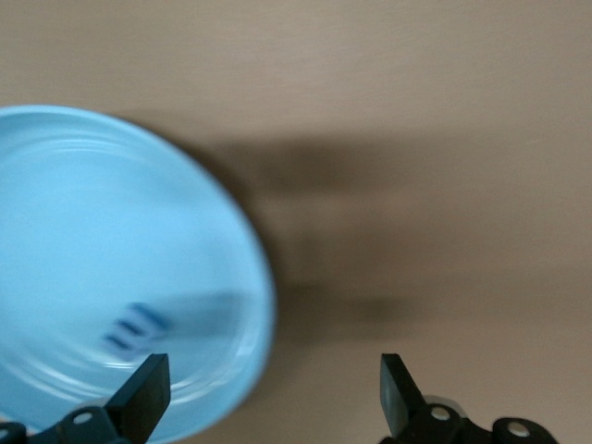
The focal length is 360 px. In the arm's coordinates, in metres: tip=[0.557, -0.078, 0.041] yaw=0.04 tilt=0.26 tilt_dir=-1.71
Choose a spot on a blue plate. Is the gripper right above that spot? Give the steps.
Blue plate: pixel (116, 224)
Where the gripper would land: (284, 305)
Error right in the picture ≈ -0.089 m
Error up in the picture ≈ 0.052 m
Picture right, in the arm's axes = (cos(yaw), sin(yaw)) = (cos(0.04), sin(0.04)) = (0.999, 0.040)
Picture up, in the arm's axes = (-sin(yaw), cos(yaw)) = (-0.040, 0.999)
Move = error right * picture right + error up * picture up = -0.089 * (0.999, 0.040) + 0.052 * (-0.040, 0.999) = (-0.091, 0.048) m
Target = tip + move = (0.557, -0.078) + (-0.091, 0.048) = (0.466, -0.030) m
Length of the move = sqrt((-0.091)^2 + 0.048^2) = 0.103 m
Lined up (within 0.02 m)? 0.103 >= 0.02, so no
